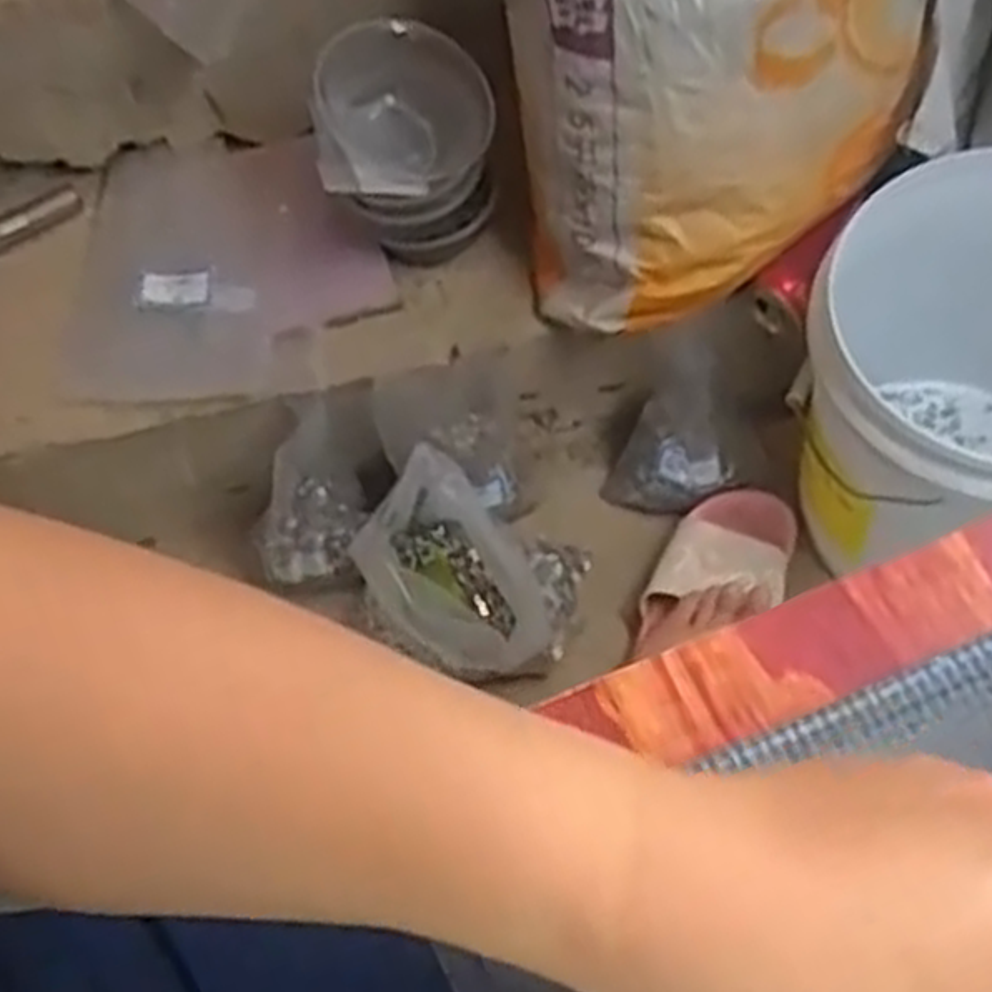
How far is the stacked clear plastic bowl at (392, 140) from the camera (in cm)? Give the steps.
Opposite edges: (405, 18), (407, 263)
Real size ≈ 18.2 cm
Size in the image = √((407 - 405)² + (263 - 18)²) = 245 px
Focal length ≈ 1250 px
Depth = focal length × real size / size in the image = 1250 × 18.2 / 245 = 92.9 cm
